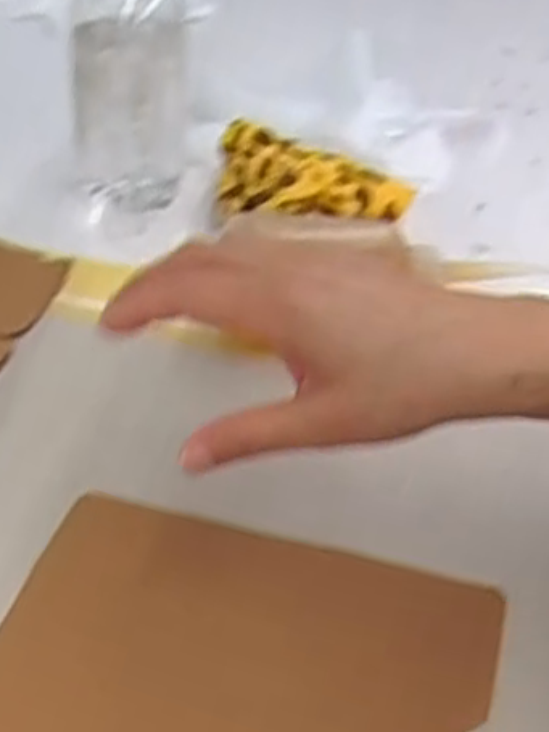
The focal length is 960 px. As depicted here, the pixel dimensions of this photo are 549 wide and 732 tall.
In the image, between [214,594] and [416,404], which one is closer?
[416,404]

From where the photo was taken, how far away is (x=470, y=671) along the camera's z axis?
0.379m

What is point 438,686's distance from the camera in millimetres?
375

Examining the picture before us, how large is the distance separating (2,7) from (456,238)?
1.619 feet

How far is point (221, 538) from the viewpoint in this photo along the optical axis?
42.4cm

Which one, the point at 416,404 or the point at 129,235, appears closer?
the point at 416,404

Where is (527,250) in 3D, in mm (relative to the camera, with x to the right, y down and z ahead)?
(152, -66, 635)

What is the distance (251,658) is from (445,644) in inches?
3.09

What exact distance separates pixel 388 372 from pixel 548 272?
0.257 metres

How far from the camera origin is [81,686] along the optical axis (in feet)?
1.214

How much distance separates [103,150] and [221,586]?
32.2cm

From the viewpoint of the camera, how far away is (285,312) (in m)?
0.357

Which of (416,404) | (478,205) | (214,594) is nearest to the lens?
(416,404)

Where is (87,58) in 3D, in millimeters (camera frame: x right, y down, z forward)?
(-113, -180, 605)

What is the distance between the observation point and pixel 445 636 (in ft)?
1.287

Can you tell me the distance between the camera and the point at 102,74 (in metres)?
0.602

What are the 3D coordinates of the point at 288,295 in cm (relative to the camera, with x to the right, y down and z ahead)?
(0.4, -2.4, 35.8)

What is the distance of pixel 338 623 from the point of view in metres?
0.397

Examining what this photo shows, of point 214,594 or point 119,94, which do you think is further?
point 119,94

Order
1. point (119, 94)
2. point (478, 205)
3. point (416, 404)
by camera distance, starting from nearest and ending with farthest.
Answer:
point (416, 404)
point (119, 94)
point (478, 205)

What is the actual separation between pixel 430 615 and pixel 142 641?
0.121 meters

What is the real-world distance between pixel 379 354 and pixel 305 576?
0.113 metres

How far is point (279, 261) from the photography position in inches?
14.67
